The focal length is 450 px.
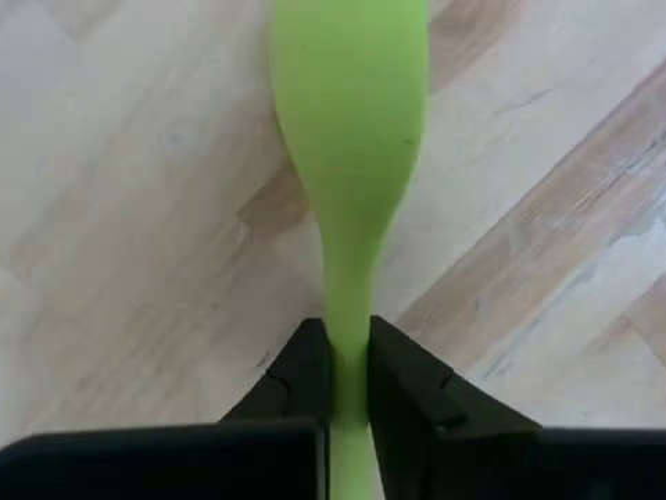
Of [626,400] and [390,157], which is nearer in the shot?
[390,157]

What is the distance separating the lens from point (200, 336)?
0.10 m

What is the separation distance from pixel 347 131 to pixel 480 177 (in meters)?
0.03

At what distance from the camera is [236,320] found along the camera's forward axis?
0.10 m

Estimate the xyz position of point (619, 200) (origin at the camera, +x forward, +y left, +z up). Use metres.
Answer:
(0.104, -0.064, 0.011)

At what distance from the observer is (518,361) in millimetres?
108

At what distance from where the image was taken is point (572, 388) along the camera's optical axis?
0.364ft

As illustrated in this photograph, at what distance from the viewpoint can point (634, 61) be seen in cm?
9.9

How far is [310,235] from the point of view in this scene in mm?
96

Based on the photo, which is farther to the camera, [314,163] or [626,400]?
[626,400]

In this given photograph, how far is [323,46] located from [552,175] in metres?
0.06

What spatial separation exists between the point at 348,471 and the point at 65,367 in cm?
6.6

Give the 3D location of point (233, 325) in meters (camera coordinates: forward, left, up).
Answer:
(0.097, 0.022, -0.017)

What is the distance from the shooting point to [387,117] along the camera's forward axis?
0.09 metres

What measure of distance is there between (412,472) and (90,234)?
7.5 centimetres

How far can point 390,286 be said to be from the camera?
100 mm

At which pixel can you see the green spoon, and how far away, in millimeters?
(350, 125), 85 millimeters
